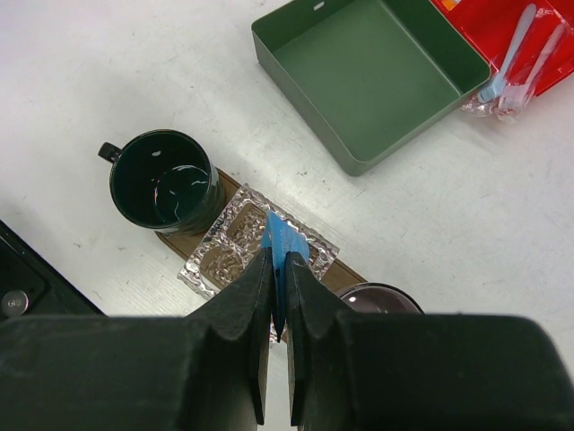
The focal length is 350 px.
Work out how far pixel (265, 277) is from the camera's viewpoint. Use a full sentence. The camera is separated from pixel (265, 277) by 11.2 cm.
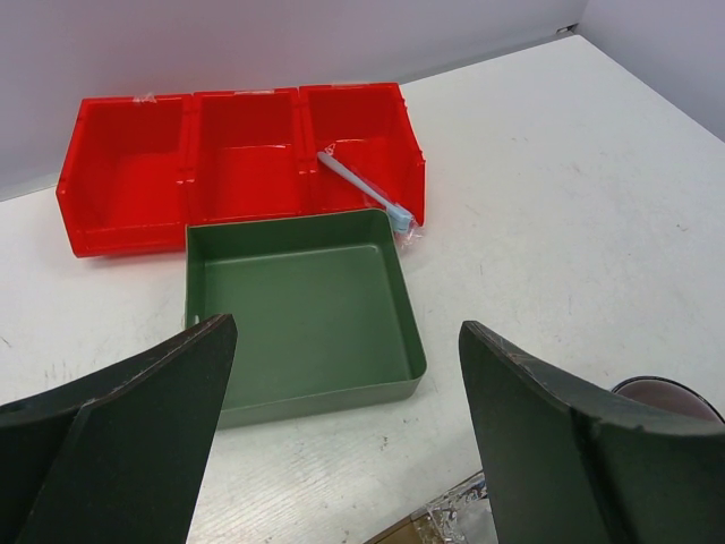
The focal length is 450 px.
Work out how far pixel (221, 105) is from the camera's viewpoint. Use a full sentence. The camera is separated from pixel (221, 105) by 51.3 cm.
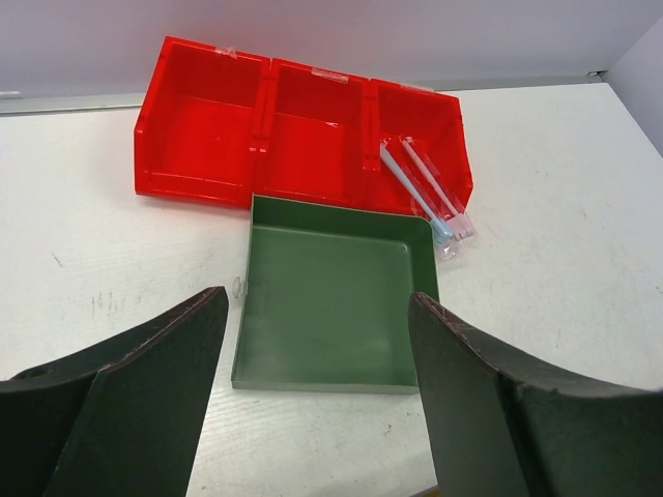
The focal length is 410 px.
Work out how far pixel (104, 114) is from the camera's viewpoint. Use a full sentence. The camera is separated from pixel (104, 114) by 48.6 cm.
